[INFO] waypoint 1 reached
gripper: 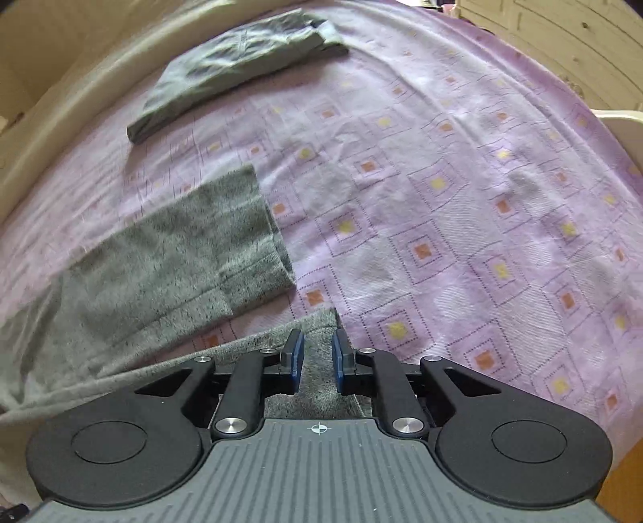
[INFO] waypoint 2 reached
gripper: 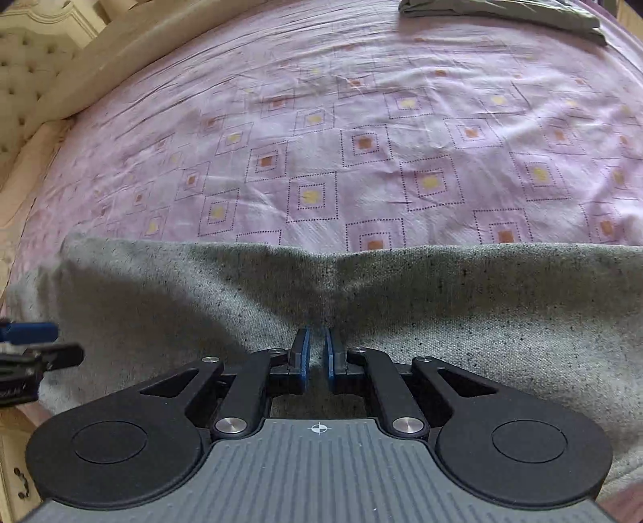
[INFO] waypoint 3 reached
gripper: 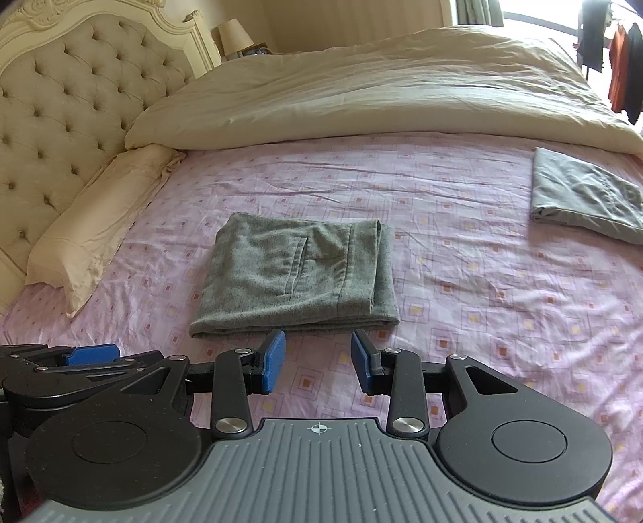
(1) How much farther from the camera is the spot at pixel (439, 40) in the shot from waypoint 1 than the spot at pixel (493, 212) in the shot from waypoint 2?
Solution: 0.143 metres
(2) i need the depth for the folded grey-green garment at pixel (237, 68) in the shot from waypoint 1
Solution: around 0.329 metres
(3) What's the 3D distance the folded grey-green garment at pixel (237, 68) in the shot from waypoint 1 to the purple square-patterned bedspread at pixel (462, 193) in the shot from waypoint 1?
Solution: around 0.330 metres
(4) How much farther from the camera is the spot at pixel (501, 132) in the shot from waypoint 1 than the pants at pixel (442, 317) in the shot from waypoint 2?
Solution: 0.094 metres
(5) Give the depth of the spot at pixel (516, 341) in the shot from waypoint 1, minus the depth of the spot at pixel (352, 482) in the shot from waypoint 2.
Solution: 0.112 metres
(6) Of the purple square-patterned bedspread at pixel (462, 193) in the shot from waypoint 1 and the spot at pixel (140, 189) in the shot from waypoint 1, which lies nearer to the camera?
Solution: the purple square-patterned bedspread at pixel (462, 193) in the shot from waypoint 1
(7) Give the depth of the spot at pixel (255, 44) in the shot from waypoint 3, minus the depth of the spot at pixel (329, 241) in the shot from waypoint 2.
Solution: 1.566 metres
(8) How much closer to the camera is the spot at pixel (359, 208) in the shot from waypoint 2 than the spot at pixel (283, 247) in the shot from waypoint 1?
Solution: 0.035 metres
